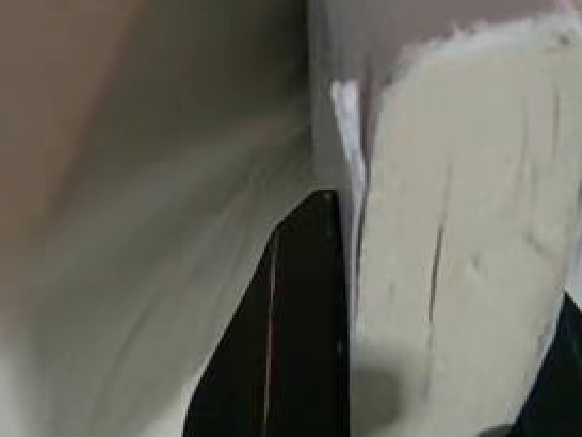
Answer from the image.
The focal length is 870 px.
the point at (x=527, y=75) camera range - 2 inches
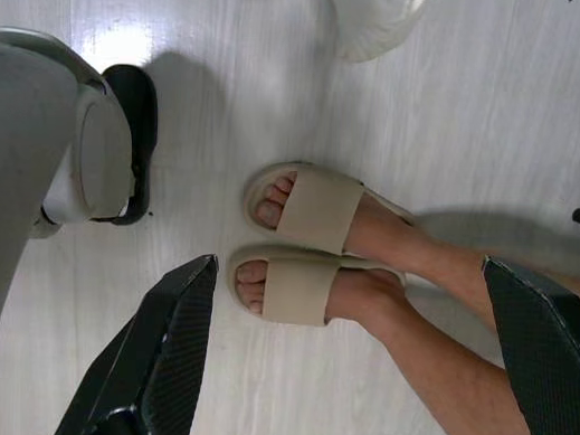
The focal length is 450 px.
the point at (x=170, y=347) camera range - 3 inches
